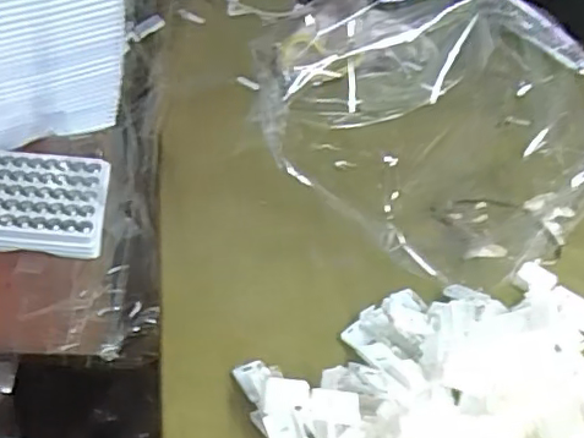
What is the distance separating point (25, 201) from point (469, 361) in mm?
338

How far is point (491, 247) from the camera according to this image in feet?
1.774

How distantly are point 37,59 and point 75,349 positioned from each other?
234mm

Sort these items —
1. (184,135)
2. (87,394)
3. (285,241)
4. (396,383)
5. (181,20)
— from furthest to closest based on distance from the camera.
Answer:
(87,394), (181,20), (184,135), (285,241), (396,383)

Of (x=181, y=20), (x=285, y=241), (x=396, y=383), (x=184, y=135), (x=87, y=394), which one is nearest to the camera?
(x=396, y=383)

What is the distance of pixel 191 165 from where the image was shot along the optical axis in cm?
55.2

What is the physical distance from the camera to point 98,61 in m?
0.562

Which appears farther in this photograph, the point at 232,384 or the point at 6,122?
the point at 6,122

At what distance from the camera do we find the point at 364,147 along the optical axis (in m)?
0.630

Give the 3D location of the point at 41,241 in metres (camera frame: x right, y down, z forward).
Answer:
(-0.189, 0.017, 0.496)

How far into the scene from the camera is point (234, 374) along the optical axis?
0.423 m

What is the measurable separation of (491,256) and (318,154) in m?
0.175

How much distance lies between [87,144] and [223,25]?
0.639 feet

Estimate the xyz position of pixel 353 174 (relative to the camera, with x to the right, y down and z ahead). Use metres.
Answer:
(0.052, -0.039, 0.630)

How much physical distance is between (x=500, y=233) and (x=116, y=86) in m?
0.331

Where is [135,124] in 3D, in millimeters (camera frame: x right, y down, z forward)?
(-140, -84, 605)

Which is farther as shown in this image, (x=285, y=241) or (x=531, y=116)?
(x=531, y=116)

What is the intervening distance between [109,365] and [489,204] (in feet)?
1.079

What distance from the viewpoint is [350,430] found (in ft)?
1.282

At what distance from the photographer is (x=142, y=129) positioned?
0.599m

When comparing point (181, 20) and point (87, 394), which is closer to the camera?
point (181, 20)

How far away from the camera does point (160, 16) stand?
2.176 feet

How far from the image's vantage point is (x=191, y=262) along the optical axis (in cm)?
48.8
